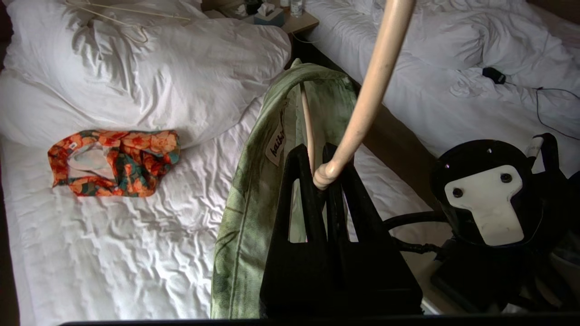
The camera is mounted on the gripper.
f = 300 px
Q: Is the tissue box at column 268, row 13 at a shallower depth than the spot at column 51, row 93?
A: Nope.
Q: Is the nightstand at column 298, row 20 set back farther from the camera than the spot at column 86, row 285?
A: Yep.
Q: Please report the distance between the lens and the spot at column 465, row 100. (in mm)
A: ~1261 mm.
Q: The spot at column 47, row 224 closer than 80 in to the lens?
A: Yep.
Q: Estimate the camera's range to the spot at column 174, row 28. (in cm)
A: ~104.0 cm.
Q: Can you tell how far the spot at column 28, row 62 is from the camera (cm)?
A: ~97.0 cm.
